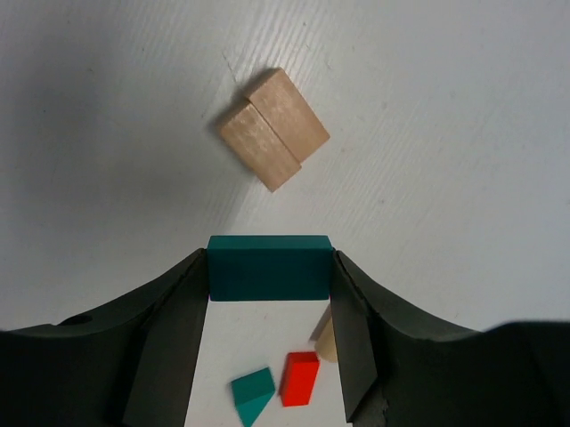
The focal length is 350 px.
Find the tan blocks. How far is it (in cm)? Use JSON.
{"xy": [273, 128], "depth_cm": 19.8}
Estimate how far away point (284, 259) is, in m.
0.136
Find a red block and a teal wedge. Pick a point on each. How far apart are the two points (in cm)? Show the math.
Red block: pixel (299, 379), depth ~ 29.7 cm
Teal wedge: pixel (252, 391), depth ~ 28.3 cm
Difference across the image ~ 3.9 cm
Depth difference = 29.7 - 28.3 = 1.4 cm
Distance = sqrt(difference across the image**2 + depth difference**2) = sqrt(3.9**2 + 1.4**2) = 4.1 cm
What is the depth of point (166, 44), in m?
0.191
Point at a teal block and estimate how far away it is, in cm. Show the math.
Location: (270, 267)
Opposite edges: (269, 236), (269, 300)
Span in the image = 300 - 236 = 64 px
Physical span ~ 2.6 cm
Distance from the camera = focal length * physical span / span in the image = 350 * 2.6 / 64 = 14.2 cm
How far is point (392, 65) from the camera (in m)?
0.229
